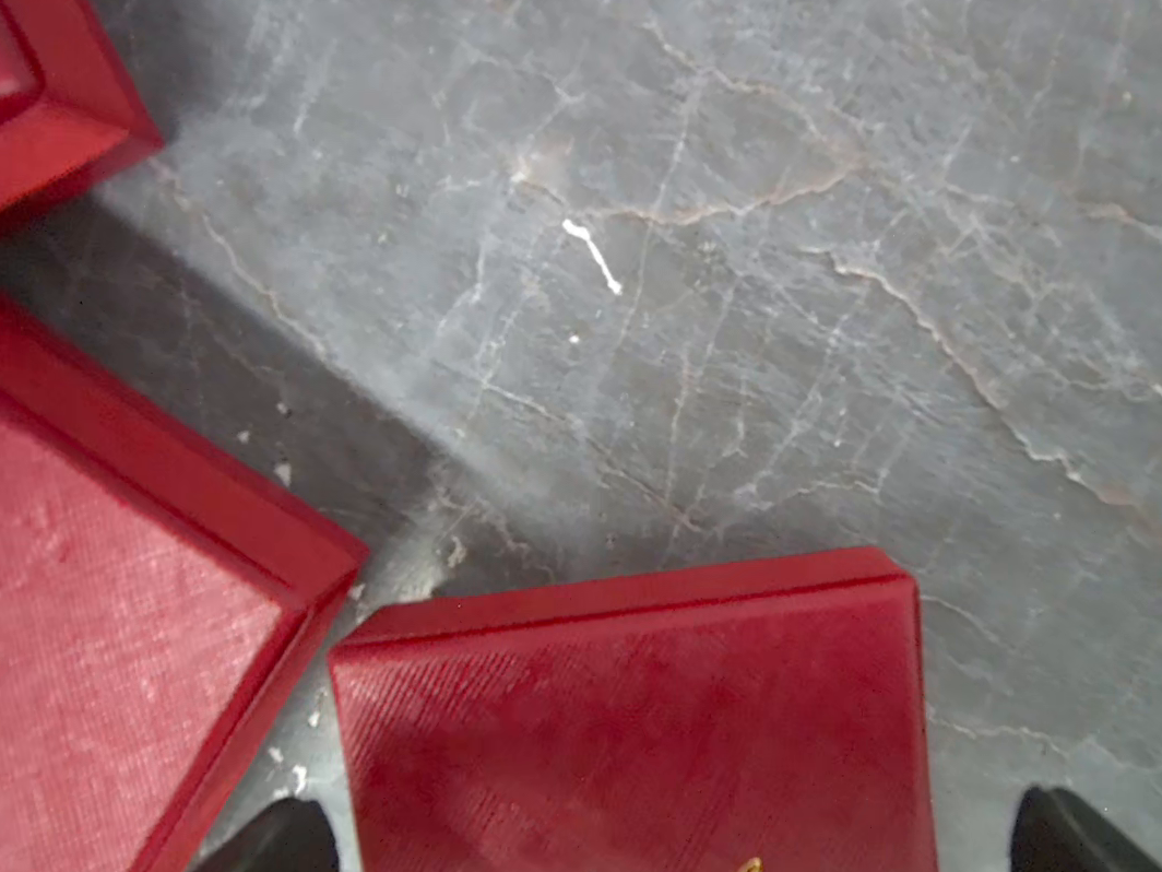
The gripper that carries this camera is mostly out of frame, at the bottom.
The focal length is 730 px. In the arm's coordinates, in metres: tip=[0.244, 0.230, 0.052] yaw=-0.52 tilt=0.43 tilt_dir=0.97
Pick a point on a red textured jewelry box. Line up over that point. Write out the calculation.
Red textured jewelry box: at (639, 757)
Spot straight below the gripper: (674, 795)
Gap right in the image ~ -0.005 m
Gap up in the image ~ 0.005 m
Image right, in the arm's axes = (cos(yaw), sin(yaw)) = (cos(-0.52), sin(-0.52)) = (0.868, -0.497)
Image up, in the arm's axes = (-sin(yaw), cos(yaw)) = (0.497, 0.868)
Move = gap right * image right + gap up * image up = -0.005 * (0.868, -0.497) + 0.005 * (0.497, 0.868) = (-0.002, 0.007) m
Target = tip + move = (0.244, 0.230) + (-0.002, 0.007) = (0.242, 0.237) m
Length of the move = sqrt((-0.002)**2 + 0.007**2) = 0.007 m
Lined up already (within 0.02 m)? 0.007 < 0.02, so yes
